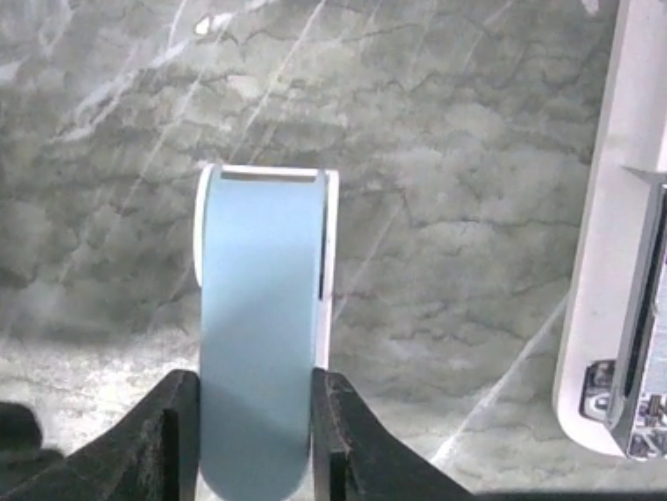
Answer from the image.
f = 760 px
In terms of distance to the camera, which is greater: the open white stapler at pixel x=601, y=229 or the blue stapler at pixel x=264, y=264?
the open white stapler

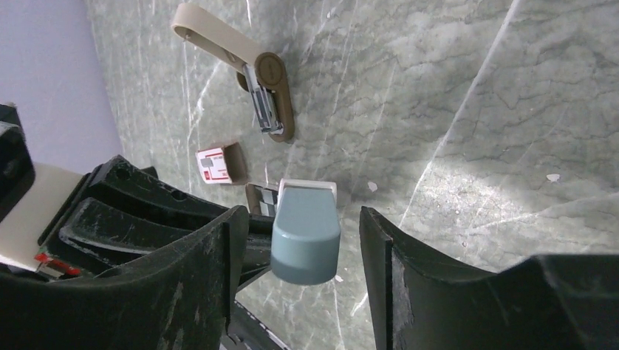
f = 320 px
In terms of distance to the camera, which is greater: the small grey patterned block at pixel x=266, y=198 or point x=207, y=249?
the small grey patterned block at pixel x=266, y=198

